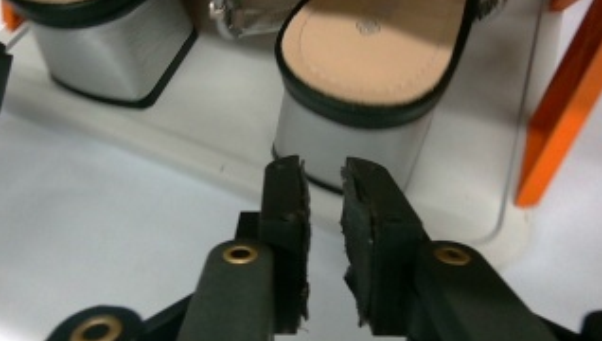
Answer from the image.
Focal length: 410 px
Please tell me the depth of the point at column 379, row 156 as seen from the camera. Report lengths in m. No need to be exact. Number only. 0.13
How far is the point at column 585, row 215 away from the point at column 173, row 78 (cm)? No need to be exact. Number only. 17
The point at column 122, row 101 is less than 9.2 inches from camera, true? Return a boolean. true
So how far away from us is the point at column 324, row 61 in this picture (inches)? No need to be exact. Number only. 5
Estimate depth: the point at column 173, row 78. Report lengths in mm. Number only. 177
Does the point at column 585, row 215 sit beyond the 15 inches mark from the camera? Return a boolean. false
